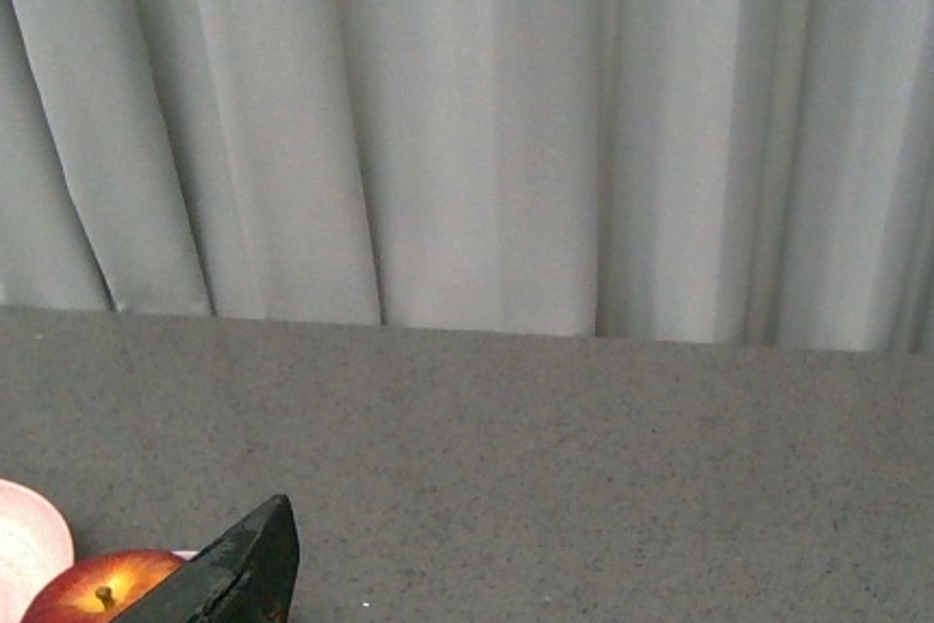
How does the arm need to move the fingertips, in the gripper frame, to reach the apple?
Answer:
Left: 19.9 cm, down: 20.1 cm, forward: 17.6 cm.
